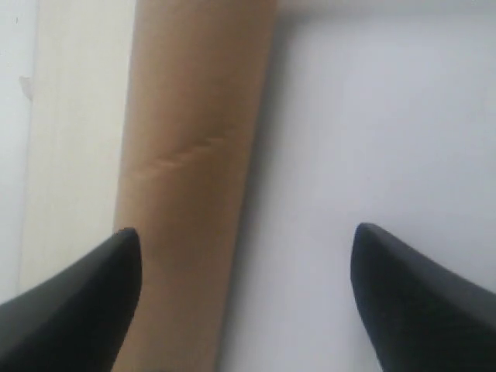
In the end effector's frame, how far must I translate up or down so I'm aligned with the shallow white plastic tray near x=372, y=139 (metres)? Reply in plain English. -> The TCP, moving up or down in the gripper frame to center on the shallow white plastic tray near x=372, y=139, needs to go 0.034 m up.
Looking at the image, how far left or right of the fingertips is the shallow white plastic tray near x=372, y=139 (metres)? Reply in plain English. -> Relative to the jaws, the side-to-side position of the shallow white plastic tray near x=372, y=139 is 0.042 m to the right.
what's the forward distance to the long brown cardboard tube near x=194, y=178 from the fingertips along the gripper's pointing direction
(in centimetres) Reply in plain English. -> Only counting the approach direction, the long brown cardboard tube near x=194, y=178 is forward of the fingertip plane by 3.2 cm.
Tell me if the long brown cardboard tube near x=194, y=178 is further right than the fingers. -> no
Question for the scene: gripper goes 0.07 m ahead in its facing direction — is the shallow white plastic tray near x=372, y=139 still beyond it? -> no
